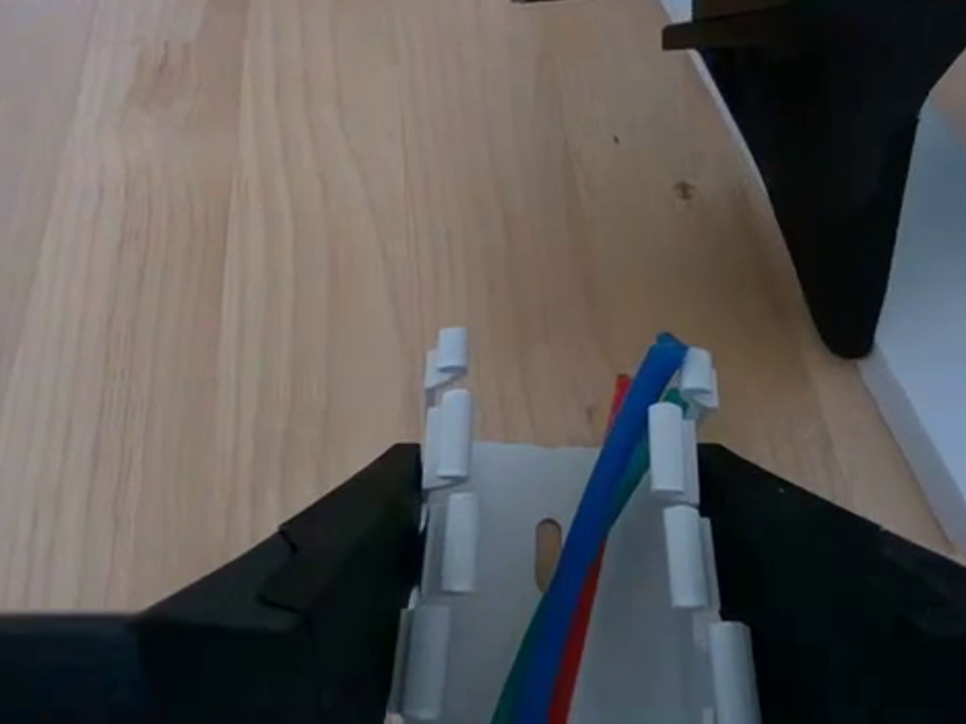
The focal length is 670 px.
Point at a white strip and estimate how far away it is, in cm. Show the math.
Pixel: (465, 508)
Endpoints: (457, 593), (464, 494)
Apparent span = √((464 − 457)² + (593 − 494)²) = 99 px
Real span ≈ 1.4 cm
Depth = focal length × real span / apparent span = 670 × 1.4 / 99 = 9.5 cm
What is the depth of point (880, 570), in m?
0.065
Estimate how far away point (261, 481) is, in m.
0.130
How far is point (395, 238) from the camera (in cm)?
15.6
